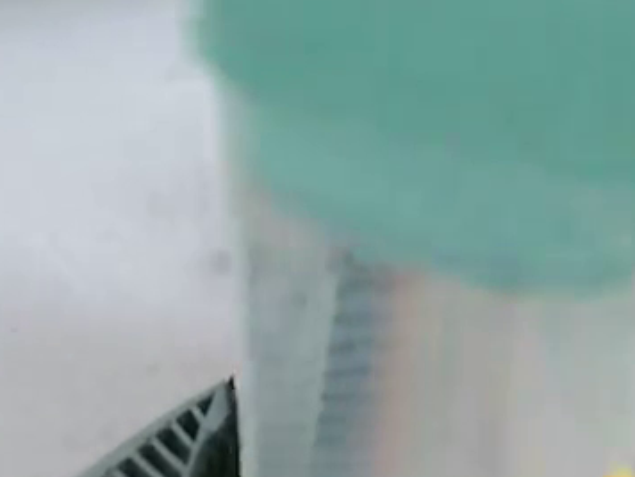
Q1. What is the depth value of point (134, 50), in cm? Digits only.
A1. 38.3

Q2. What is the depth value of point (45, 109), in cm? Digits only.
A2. 35.3

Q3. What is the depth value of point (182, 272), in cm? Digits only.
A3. 29.1

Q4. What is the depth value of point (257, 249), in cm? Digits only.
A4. 27.6

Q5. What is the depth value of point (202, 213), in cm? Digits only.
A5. 31.2

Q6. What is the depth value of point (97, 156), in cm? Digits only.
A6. 33.3

